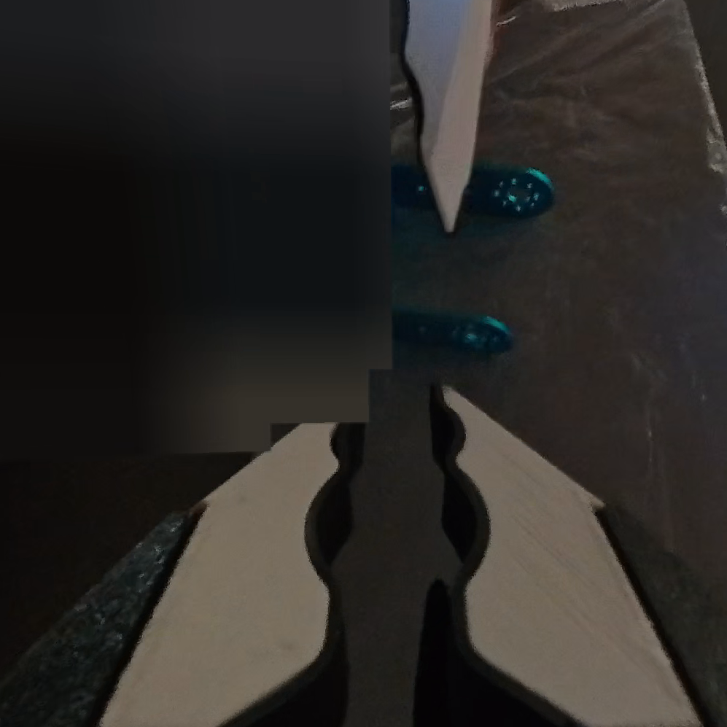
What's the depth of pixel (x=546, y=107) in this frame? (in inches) It's 9.3 inches away.
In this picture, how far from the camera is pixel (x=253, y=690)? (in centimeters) About 6.3 centimeters.
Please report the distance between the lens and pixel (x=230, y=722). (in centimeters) The camera is 5.9 centimeters from pixel (x=230, y=722).
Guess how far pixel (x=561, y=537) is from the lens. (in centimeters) About 8.4 centimeters from the camera.
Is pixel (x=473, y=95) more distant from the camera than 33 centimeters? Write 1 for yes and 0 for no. 0
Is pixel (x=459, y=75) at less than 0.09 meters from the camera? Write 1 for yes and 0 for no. 0
